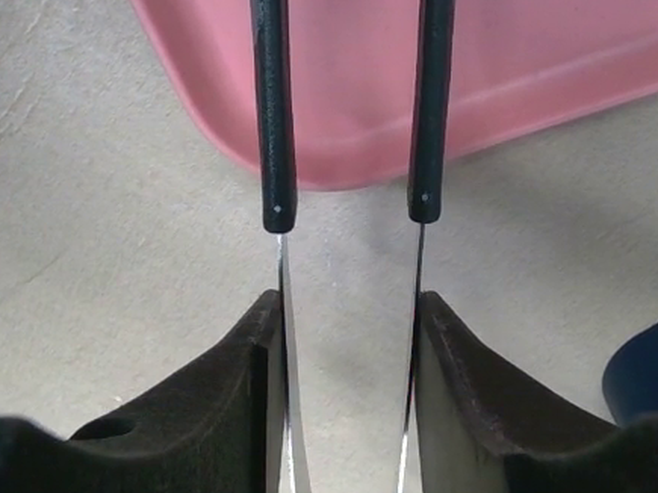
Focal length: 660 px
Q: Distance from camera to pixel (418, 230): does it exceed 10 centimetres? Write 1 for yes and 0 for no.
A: 1
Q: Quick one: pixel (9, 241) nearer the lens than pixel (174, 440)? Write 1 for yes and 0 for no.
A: 0
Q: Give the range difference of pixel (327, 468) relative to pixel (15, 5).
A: 7.9 centimetres
